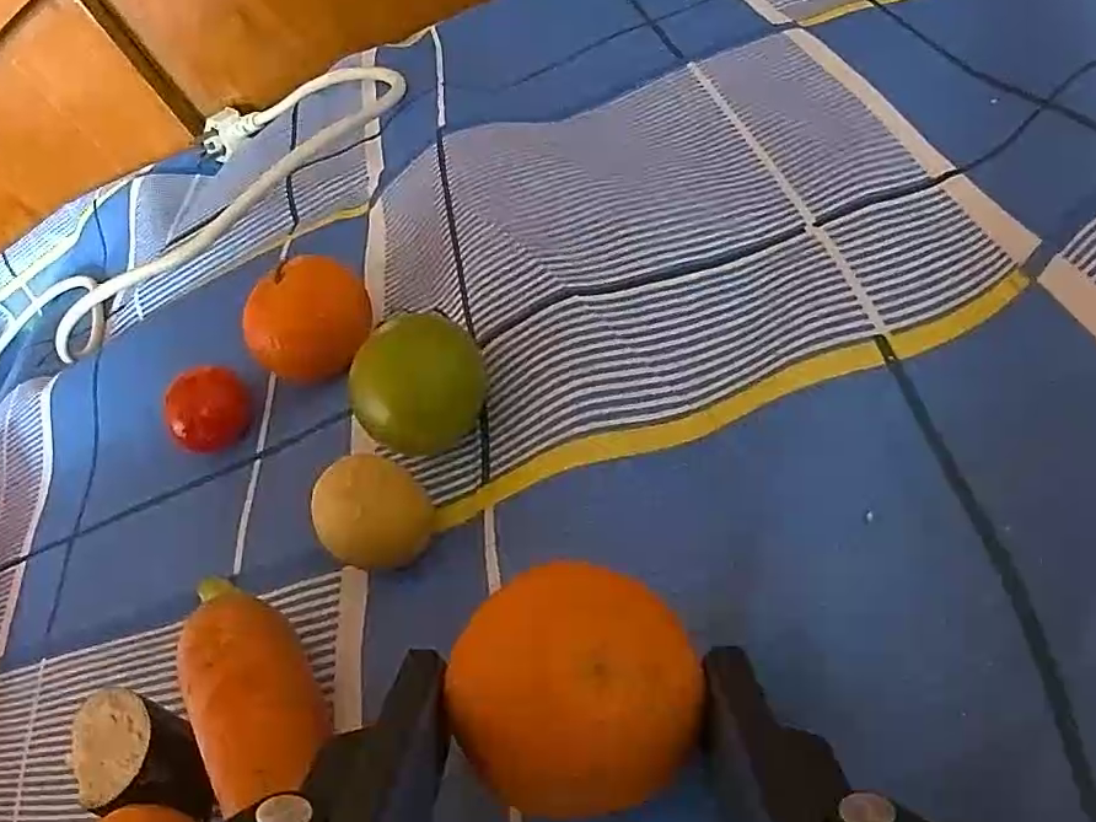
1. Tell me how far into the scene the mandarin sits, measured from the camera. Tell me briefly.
Somewhere near 20.3 cm.
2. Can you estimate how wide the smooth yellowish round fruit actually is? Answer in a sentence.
My estimate is 2.9 cm.
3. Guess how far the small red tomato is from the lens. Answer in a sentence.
It's about 21.3 cm away.
